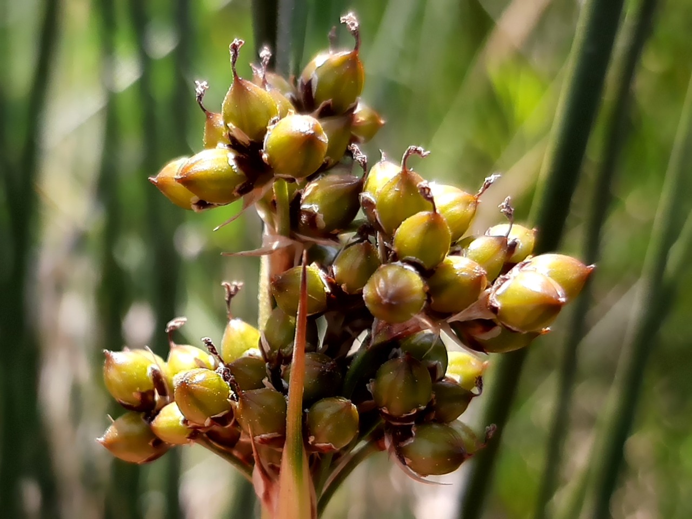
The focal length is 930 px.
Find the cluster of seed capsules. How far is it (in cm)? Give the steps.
Location: (352, 291)
Edges: (241, 461), (418, 150)
Span in pixels = √((418 - 241)² + (461 - 150)²) = 358 px
Physical span ≈ 2.5 cm
Distance from the camera = focal length · physical span / span in pixels = 930 · 2.5 / 358 = 6.5 cm
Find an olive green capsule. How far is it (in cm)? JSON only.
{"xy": [247, 103], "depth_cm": 6.4}
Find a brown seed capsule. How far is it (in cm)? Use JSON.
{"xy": [295, 146], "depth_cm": 6.2}
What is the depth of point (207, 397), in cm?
6.5
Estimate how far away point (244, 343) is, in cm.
7.2
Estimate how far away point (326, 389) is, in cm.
6.6
